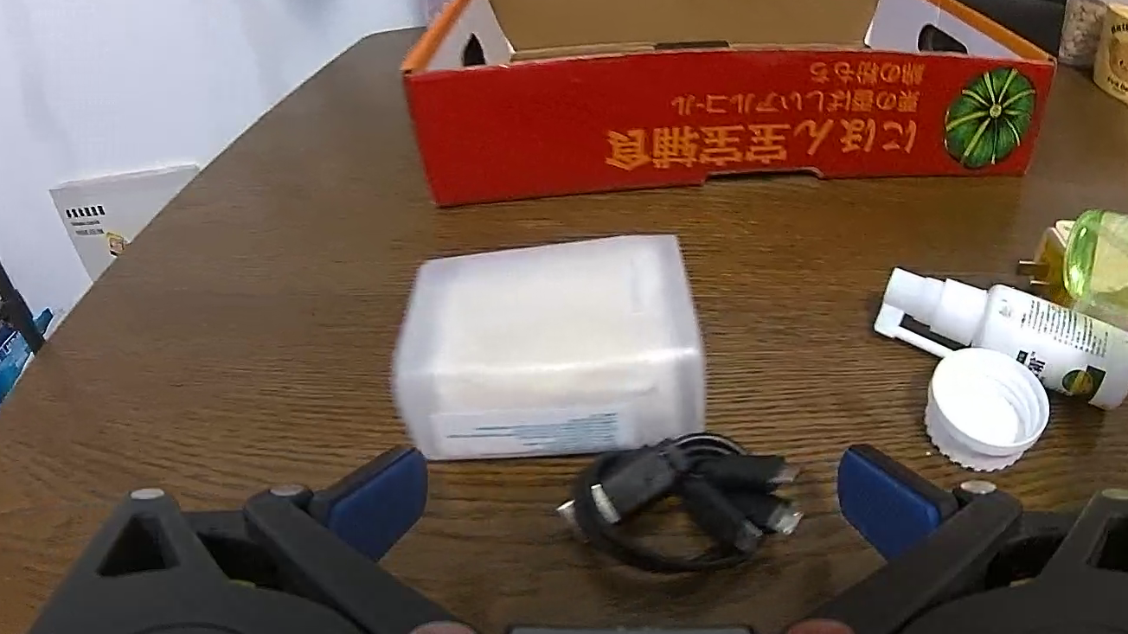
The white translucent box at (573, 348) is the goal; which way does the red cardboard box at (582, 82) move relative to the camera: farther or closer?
closer
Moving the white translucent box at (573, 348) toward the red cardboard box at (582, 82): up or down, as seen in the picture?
up
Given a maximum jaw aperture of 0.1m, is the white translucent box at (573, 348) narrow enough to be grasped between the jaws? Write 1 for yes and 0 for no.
1
